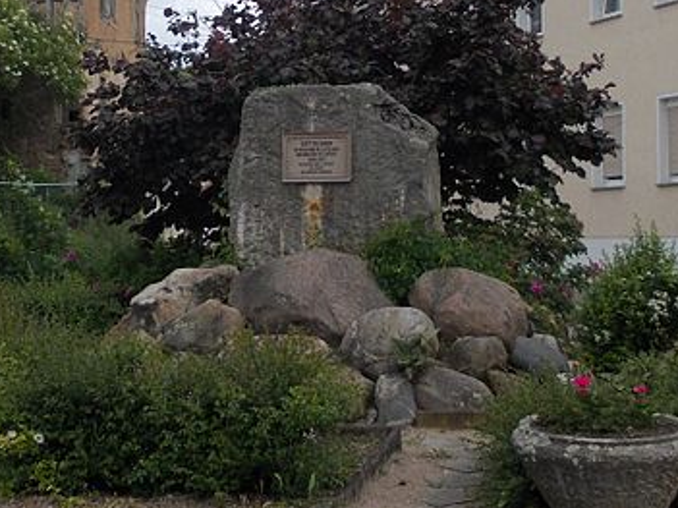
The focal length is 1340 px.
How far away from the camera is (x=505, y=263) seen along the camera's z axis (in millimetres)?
11236

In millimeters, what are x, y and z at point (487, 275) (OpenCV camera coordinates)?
(1140, 156, 10402)

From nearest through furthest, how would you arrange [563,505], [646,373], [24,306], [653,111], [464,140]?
1. [563,505]
2. [646,373]
3. [24,306]
4. [464,140]
5. [653,111]

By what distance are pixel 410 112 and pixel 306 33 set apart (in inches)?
72.4

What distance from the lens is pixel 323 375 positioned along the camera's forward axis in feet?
23.9

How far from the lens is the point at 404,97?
12.4 m

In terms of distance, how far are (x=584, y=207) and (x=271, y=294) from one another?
16187 millimetres

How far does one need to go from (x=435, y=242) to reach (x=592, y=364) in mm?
1588

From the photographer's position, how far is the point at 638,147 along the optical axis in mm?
23372

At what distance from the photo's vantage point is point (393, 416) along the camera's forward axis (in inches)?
343

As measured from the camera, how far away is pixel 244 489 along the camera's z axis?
702 cm

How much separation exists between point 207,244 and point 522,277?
347 centimetres

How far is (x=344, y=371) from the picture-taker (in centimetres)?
858

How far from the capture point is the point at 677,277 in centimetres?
971

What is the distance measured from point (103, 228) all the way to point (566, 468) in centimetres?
1241

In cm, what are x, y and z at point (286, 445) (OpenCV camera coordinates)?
(-27, 96, 690)

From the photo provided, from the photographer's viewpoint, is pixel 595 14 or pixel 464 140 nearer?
pixel 464 140

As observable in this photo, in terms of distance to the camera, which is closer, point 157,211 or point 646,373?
point 646,373

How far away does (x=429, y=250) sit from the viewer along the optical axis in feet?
34.2

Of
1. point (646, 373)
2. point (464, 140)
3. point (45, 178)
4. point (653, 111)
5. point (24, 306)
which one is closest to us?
point (646, 373)

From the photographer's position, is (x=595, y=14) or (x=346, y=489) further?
(x=595, y=14)

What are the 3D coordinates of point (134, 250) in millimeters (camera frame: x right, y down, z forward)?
(-2032, -40, 13265)

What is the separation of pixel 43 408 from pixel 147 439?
625 mm
